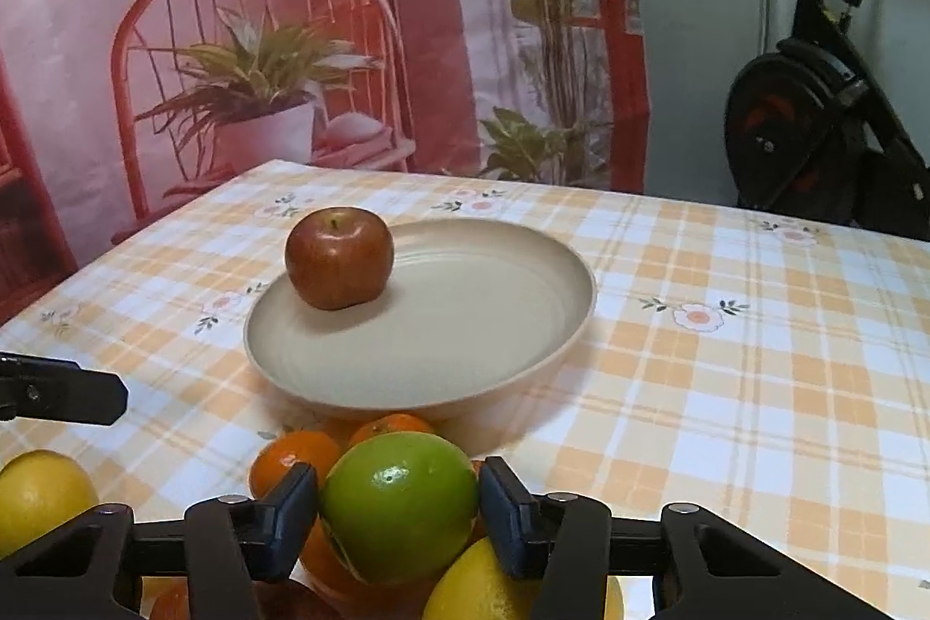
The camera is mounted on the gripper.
- Dragging both straight at the camera, does the green fruit at 400,497 reach it before the red apple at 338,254?
= yes
- Is it true that the green fruit at 400,497 is closer to the camera than the red apple?
= yes
